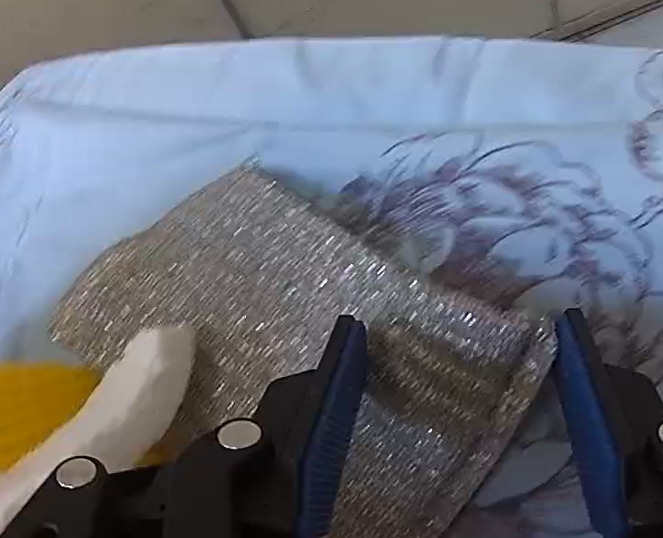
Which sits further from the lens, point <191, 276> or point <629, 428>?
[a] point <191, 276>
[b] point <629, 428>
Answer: [a] point <191, 276>
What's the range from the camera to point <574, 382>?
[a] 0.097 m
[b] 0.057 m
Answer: [a] 0.097 m
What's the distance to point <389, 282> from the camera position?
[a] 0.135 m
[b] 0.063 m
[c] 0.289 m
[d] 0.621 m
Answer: [a] 0.135 m
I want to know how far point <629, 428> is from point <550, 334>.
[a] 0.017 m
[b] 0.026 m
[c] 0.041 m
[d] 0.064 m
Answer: [c] 0.041 m
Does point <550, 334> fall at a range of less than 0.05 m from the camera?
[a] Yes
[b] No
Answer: [b] No
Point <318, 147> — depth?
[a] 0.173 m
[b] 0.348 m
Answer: [a] 0.173 m
